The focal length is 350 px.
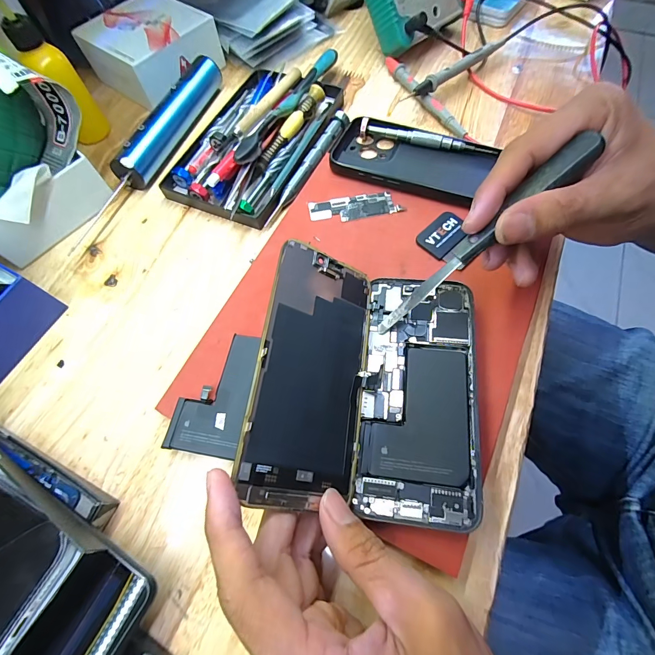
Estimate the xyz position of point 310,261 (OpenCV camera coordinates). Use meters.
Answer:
(-0.010, -0.040, 0.208)

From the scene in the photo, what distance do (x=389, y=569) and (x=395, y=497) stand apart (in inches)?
1.75

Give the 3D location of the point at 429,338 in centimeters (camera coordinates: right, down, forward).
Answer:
(6.3, 0.7, 21.6)

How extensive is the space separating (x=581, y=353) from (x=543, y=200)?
0.801 feet

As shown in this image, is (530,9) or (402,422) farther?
(530,9)

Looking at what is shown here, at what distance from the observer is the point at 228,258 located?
26.8cm

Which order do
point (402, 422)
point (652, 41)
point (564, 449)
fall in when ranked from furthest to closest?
1. point (652, 41)
2. point (564, 449)
3. point (402, 422)

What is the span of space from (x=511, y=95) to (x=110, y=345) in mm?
425

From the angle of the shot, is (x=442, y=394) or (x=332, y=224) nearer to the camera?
(x=442, y=394)

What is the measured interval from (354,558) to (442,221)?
22.6 cm

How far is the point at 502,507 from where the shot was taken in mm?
190

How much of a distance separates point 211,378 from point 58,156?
0.227 metres

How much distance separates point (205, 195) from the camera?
28.4cm

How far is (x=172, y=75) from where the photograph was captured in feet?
1.113

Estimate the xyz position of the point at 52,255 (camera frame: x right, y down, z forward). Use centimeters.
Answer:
(-22.5, -5.9, 28.2)

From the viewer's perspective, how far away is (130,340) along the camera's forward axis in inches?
9.70

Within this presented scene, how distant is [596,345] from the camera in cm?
34.6

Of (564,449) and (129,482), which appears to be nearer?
(129,482)

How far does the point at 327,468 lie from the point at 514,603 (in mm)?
233

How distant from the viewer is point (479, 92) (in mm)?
341

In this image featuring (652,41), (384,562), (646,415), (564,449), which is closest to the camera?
(384,562)

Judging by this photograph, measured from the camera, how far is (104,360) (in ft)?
0.790

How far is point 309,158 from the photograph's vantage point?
29.5 cm
